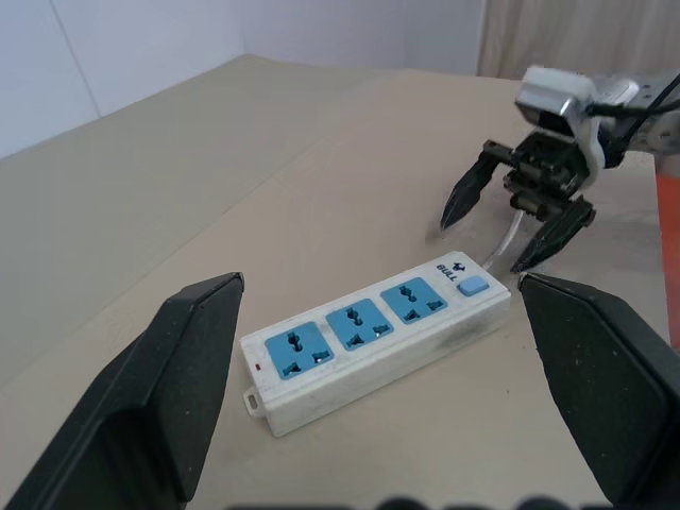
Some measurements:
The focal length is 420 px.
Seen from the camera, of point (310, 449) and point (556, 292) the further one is point (310, 449).
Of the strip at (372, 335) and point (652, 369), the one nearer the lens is point (652, 369).
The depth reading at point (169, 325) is 7.1 centimetres.
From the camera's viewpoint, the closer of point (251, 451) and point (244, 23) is point (251, 451).
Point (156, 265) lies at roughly 36.4 centimetres from the camera.
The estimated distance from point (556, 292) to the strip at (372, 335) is 17.7 centimetres.
